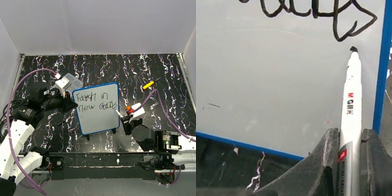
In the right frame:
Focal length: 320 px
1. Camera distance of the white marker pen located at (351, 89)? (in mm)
160
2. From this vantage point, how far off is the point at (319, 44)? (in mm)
199
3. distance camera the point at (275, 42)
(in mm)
213
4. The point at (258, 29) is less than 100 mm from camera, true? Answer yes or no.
no
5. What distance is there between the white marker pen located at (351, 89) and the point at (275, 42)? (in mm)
73
